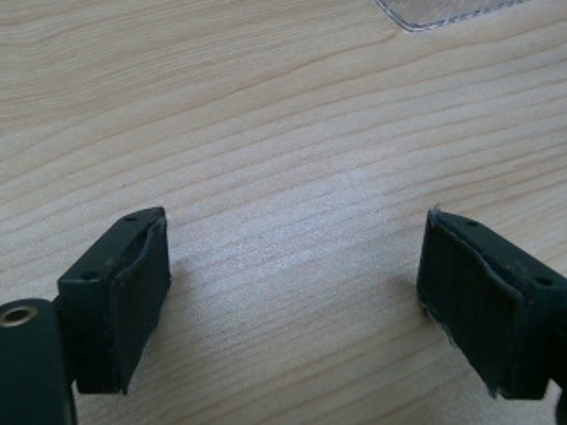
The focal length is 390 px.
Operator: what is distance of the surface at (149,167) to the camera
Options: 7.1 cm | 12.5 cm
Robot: 12.5 cm
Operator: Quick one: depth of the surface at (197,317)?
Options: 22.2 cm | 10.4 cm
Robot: 10.4 cm
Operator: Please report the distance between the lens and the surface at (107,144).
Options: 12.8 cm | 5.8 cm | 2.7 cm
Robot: 12.8 cm
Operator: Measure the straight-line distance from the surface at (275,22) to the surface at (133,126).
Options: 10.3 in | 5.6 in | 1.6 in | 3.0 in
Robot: 3.0 in
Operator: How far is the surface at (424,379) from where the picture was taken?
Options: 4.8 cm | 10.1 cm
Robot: 10.1 cm
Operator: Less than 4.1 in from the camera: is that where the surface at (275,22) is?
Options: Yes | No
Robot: No
